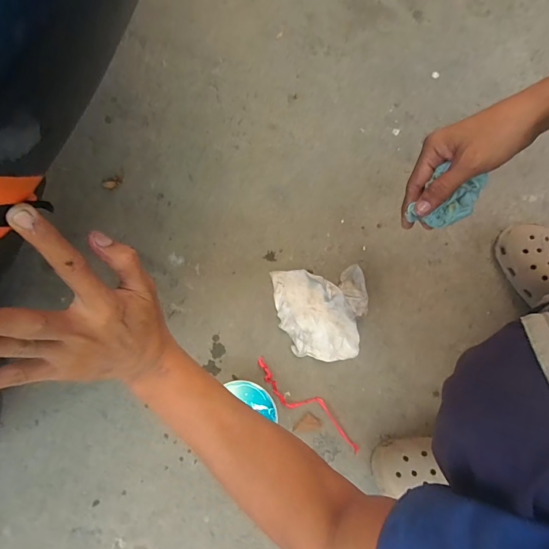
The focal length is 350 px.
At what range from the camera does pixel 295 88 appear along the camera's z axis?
71.8 cm

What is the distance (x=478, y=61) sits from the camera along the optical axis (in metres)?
0.72

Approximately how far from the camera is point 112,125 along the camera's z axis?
723 millimetres

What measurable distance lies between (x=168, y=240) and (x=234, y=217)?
0.13 m

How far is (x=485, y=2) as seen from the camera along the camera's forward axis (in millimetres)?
736

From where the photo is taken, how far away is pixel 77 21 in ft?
1.11

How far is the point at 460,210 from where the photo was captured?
1.280ft

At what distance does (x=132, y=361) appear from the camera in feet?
1.03

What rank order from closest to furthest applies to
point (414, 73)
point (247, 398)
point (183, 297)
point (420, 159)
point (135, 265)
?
point (135, 265) → point (420, 159) → point (247, 398) → point (183, 297) → point (414, 73)

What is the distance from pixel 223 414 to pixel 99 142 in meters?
0.63

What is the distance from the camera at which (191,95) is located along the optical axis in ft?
2.39

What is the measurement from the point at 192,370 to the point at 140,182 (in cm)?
48.0

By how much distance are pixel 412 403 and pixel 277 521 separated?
0.37 meters

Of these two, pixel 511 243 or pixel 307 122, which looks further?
pixel 307 122

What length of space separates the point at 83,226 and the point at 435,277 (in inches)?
26.43

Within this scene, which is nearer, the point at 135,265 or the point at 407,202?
the point at 135,265

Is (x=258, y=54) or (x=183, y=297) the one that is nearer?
(x=183, y=297)

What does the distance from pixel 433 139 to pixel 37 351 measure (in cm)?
40.1

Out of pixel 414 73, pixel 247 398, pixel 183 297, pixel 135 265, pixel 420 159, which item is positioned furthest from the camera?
pixel 414 73

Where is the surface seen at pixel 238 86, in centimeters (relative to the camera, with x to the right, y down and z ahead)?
(-7.4, -38.7, 72.5)

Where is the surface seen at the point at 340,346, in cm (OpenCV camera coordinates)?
(11.3, 12.3, 60.1)

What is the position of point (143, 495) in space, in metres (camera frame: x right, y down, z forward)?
(-0.212, 0.359, 0.574)

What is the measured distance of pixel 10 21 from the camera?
0.31 meters
